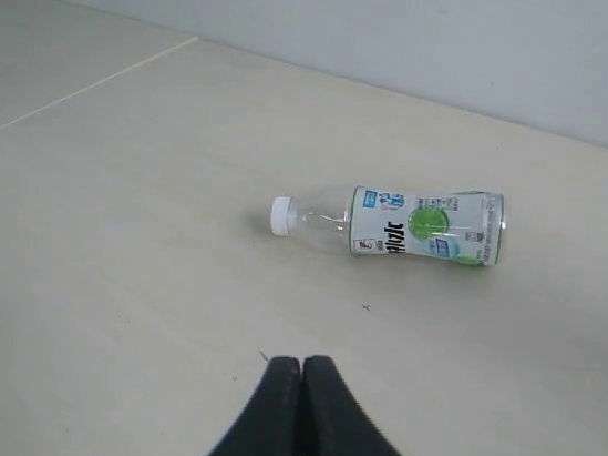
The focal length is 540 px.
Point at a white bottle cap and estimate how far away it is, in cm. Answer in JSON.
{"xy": [281, 204], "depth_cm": 56.3}
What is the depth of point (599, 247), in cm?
54.3
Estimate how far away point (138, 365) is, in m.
0.49
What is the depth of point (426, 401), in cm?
43.4
